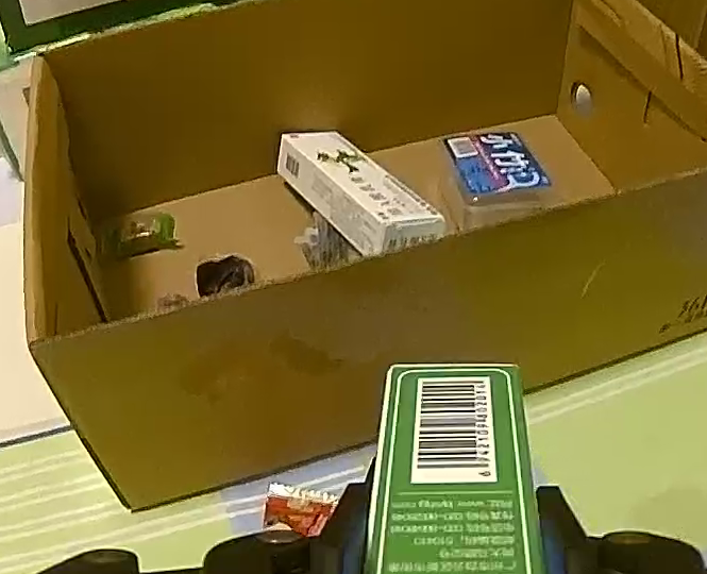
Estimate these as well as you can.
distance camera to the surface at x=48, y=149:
359 millimeters
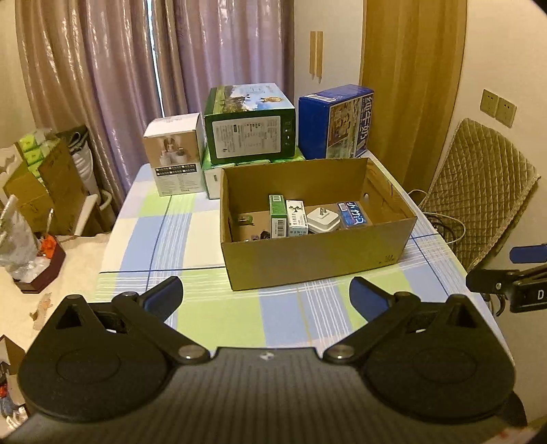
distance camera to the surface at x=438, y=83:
731 millimeters
